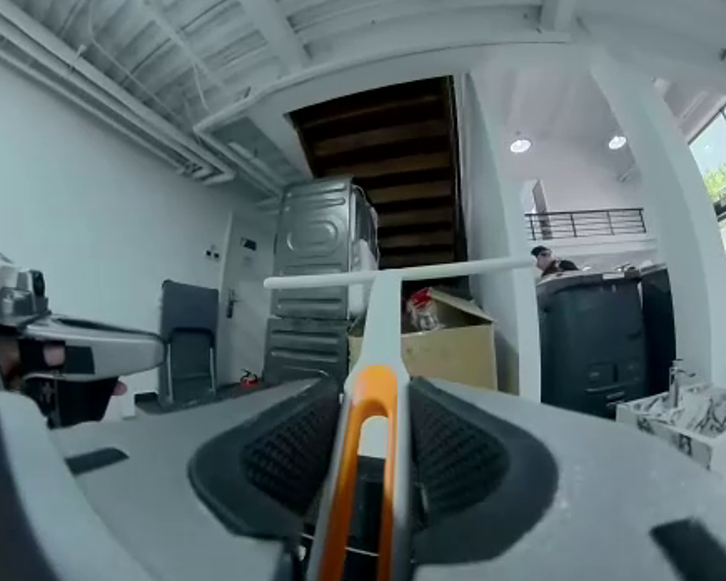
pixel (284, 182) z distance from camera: 2.71 m
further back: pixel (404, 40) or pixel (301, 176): pixel (301, 176)
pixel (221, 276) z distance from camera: 2.71 m
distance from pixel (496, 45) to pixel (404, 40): 0.55 m
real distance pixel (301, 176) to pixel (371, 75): 1.67 m
